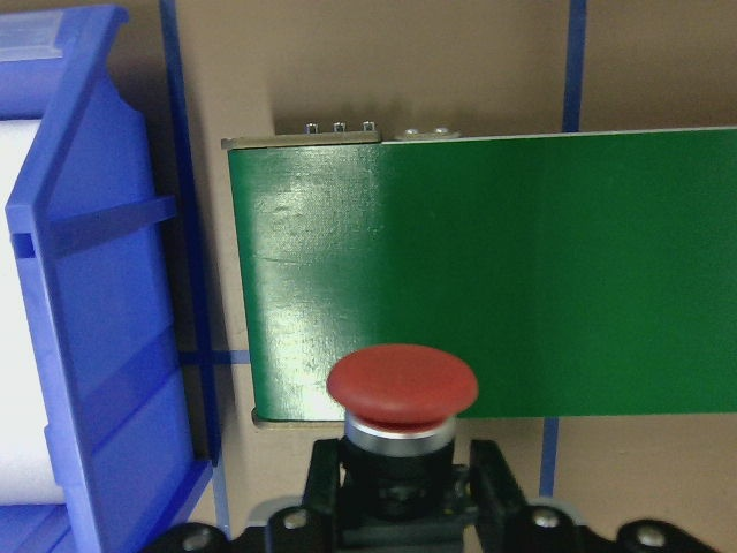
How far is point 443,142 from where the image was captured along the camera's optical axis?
272 mm

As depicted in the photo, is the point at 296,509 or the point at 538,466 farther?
the point at 538,466

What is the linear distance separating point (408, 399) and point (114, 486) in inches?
9.09

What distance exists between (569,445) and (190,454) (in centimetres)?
27.9

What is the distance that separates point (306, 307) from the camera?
300 mm

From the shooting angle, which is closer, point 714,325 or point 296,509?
point 296,509

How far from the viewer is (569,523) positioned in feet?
0.364

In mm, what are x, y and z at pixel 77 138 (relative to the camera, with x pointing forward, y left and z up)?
(261, 146, 67)

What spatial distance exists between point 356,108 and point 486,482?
25.4cm

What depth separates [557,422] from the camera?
387mm

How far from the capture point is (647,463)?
390 millimetres

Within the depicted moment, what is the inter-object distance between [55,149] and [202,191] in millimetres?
118

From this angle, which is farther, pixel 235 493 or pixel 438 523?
pixel 235 493

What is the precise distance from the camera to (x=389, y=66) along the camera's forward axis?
0.322m

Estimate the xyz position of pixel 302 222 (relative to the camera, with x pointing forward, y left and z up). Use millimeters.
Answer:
(287, 40, 29)

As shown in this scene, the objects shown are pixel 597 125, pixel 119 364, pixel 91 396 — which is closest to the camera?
pixel 91 396

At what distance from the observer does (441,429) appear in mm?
141

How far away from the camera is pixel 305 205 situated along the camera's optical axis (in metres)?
0.284

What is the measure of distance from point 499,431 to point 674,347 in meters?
0.141

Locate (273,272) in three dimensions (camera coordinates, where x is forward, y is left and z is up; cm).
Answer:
(29.6, 5.7, 0.3)

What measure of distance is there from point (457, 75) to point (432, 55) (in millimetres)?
19

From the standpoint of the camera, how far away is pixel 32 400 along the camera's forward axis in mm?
356

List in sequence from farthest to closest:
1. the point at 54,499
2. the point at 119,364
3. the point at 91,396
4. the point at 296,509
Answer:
the point at 54,499
the point at 119,364
the point at 91,396
the point at 296,509
